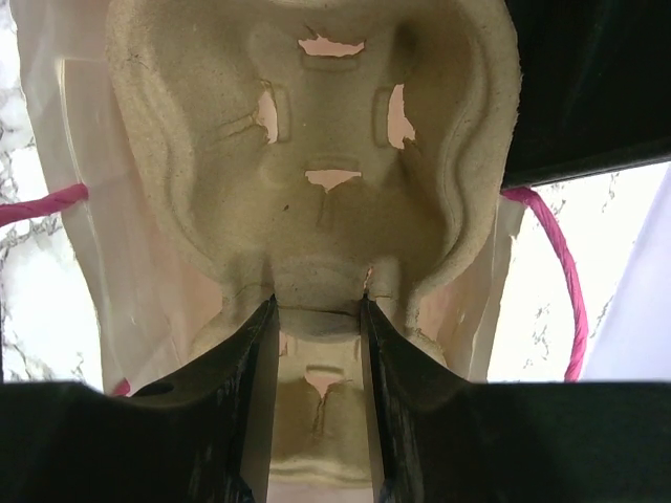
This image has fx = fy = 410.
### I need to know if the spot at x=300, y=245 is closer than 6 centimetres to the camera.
No.

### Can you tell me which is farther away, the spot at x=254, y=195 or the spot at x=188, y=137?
The spot at x=254, y=195.

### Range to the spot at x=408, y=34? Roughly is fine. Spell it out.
Twelve centimetres.

